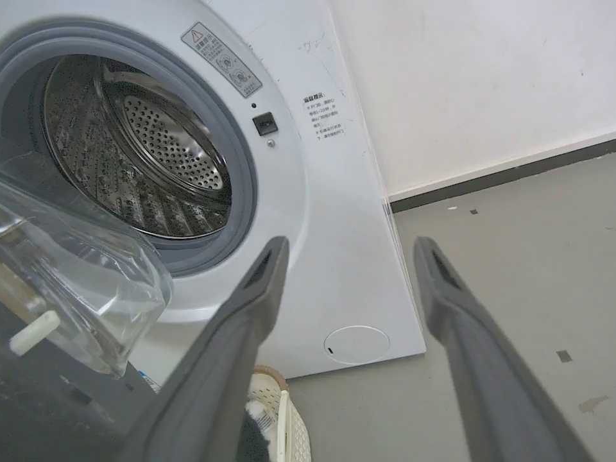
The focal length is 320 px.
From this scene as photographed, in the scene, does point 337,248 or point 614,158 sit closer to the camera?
point 337,248

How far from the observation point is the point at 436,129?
79.7 cm

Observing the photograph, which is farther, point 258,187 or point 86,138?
point 86,138

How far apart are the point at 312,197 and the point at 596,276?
1.915 feet

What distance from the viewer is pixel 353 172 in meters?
0.355

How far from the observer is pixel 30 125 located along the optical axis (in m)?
0.438

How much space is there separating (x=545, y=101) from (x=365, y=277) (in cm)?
71.1

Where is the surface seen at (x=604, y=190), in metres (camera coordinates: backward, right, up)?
(-0.686, 0.737, 0.102)

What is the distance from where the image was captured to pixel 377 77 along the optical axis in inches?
29.34

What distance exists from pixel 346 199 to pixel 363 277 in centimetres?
12.9

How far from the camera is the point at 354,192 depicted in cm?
37.0

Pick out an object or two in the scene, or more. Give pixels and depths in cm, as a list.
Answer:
- steel drum [148,161]: 79.4 cm

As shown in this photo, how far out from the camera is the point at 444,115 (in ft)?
2.532

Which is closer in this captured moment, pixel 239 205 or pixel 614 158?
pixel 239 205

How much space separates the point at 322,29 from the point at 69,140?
581 millimetres

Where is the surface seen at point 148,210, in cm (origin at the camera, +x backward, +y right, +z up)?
(-73.0, -34.8, 4.4)

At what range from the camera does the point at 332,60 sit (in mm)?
293

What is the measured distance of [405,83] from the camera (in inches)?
29.33
